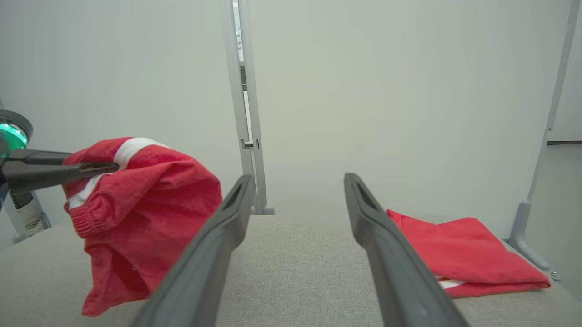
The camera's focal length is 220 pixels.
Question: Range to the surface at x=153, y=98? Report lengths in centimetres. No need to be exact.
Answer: Its depth is about 79 centimetres.

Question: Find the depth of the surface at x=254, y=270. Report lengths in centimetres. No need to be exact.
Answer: Around 35 centimetres.

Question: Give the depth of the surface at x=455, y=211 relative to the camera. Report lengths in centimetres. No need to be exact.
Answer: I'd estimate 79 centimetres.

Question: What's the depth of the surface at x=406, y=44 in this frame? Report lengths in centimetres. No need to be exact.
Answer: Estimated at 66 centimetres.

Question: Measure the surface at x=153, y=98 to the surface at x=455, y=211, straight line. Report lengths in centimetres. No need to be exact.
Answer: Best guess: 115 centimetres.

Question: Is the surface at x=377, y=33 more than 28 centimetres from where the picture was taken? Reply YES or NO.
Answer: YES

